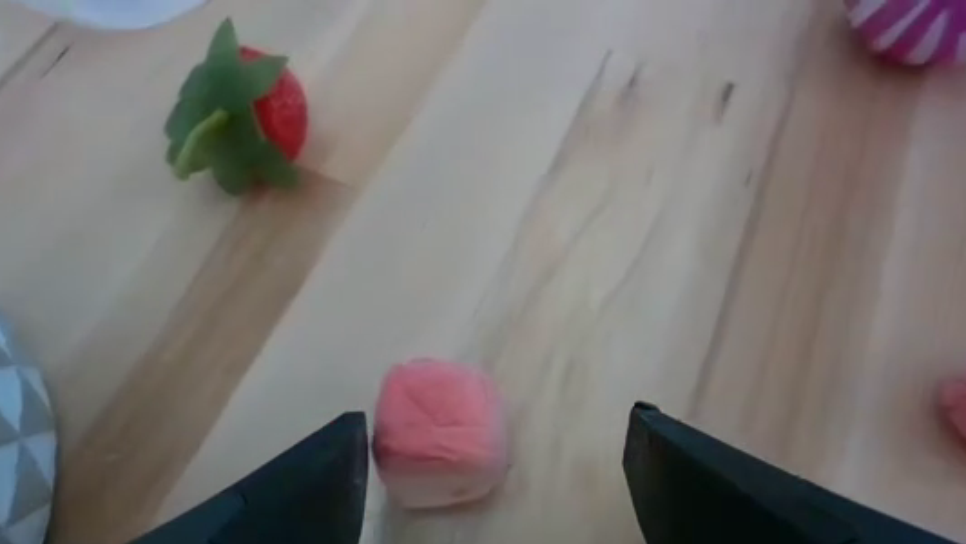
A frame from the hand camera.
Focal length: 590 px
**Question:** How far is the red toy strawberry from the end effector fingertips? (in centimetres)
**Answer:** 10

